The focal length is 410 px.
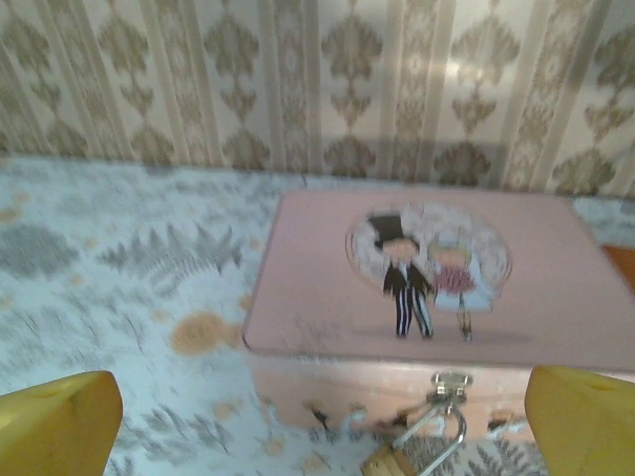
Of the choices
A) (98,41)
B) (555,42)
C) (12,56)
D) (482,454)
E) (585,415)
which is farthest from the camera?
(12,56)

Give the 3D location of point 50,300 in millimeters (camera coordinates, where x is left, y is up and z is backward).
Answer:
(253, -59, -386)

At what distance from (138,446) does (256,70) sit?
40.4 cm

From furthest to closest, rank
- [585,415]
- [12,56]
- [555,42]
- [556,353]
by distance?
1. [12,56]
2. [555,42]
3. [556,353]
4. [585,415]

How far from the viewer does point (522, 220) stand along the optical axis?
0.319m

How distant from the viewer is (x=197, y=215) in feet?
1.596

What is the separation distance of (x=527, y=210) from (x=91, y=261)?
0.421m

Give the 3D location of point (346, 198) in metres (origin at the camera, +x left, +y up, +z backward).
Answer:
(-0.025, 0.034, -0.351)

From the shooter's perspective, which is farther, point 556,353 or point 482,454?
point 482,454

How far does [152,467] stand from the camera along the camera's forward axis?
26.7 centimetres

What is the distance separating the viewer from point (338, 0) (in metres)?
0.424

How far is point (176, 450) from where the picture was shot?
275 millimetres

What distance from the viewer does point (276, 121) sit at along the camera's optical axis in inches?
20.57

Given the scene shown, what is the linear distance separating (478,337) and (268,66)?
1.275 feet

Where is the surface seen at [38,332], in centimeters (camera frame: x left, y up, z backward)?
(24.4, -8.3, -35.6)

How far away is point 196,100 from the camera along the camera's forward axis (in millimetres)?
526

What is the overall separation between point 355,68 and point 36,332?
0.414m

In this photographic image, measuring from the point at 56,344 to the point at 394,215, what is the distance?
30.4 centimetres

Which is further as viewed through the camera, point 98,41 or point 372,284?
point 98,41

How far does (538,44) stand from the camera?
41.4 cm

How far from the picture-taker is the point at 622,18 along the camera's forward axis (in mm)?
387

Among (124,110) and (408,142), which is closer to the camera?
(408,142)

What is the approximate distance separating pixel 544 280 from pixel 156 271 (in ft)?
1.130
